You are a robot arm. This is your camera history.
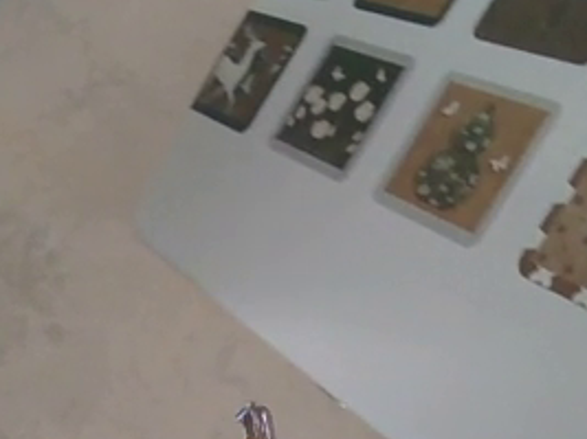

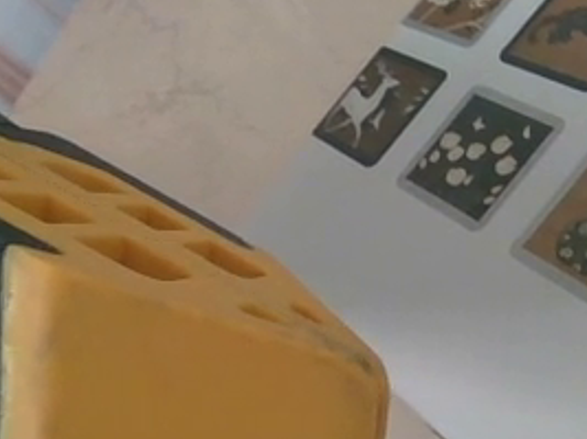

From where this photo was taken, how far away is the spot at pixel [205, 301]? 83 millimetres
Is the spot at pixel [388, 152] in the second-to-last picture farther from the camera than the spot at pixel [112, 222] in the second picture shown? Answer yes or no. yes
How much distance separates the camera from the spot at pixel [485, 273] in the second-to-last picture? 196 millimetres
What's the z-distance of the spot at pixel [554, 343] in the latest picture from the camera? 207 millimetres
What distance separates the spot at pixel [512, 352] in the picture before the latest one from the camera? 182 millimetres
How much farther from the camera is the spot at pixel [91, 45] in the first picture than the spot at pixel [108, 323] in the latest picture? 503 millimetres
